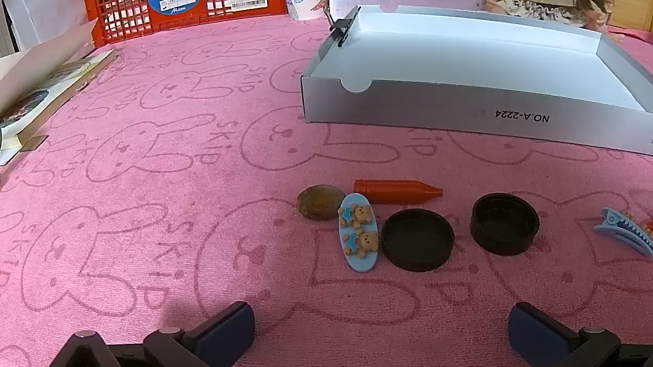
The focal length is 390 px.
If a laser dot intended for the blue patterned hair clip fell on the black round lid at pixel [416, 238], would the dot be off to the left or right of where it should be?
left

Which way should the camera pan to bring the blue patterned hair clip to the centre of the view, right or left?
right

